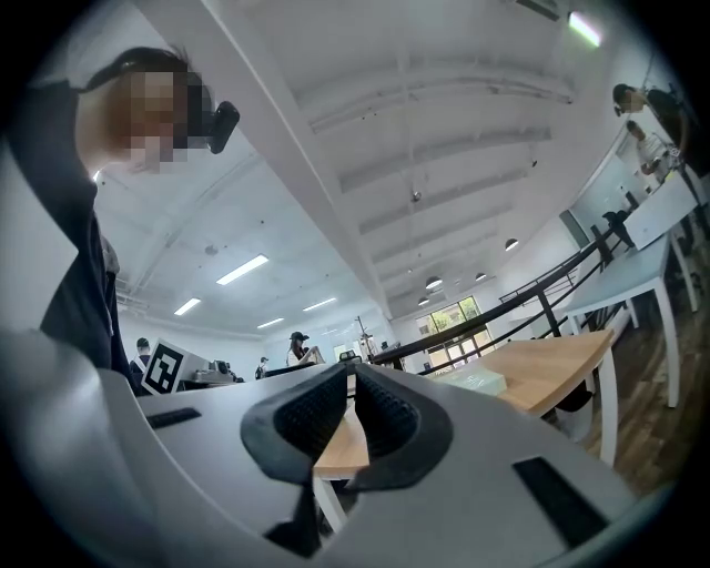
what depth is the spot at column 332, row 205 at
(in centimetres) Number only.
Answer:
132.4
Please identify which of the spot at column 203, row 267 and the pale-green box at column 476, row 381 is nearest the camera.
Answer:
pale-green box at column 476, row 381
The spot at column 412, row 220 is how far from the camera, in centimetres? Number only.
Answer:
427.6
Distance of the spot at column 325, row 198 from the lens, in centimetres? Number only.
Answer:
122.8
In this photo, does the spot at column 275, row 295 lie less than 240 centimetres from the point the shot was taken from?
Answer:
No
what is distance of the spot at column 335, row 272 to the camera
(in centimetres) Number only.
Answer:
573.5
